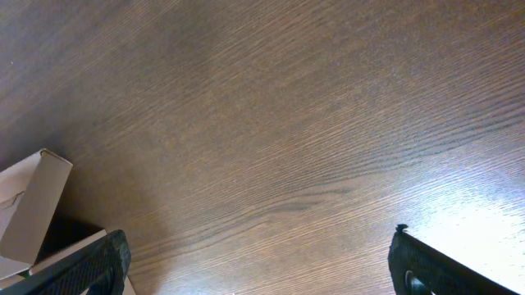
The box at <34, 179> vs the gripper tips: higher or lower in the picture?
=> Higher.
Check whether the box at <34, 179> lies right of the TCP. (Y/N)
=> N.
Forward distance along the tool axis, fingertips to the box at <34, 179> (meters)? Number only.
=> 0.191
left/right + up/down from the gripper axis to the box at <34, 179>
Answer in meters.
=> left: 0.266 and down: 0.093
